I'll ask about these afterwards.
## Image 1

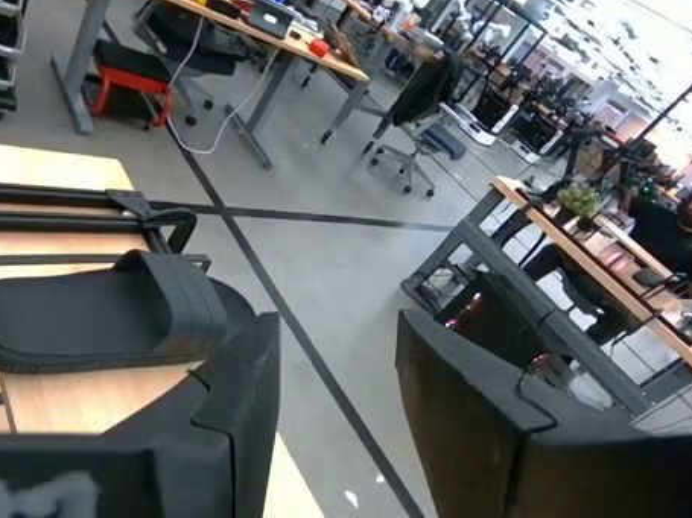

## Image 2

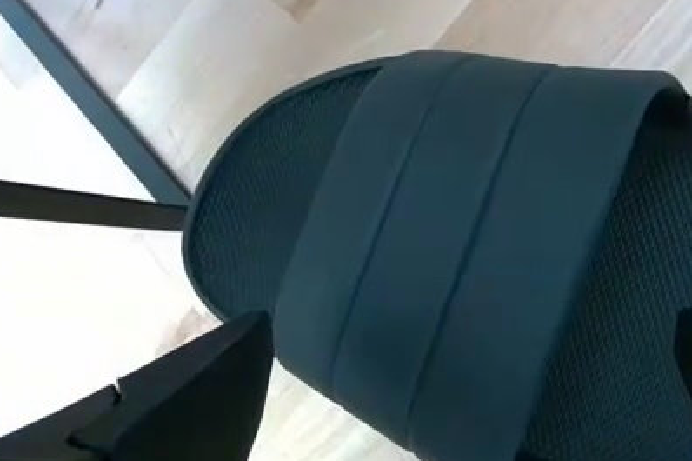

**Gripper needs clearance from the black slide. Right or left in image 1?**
Right

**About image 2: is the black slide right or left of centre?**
Right

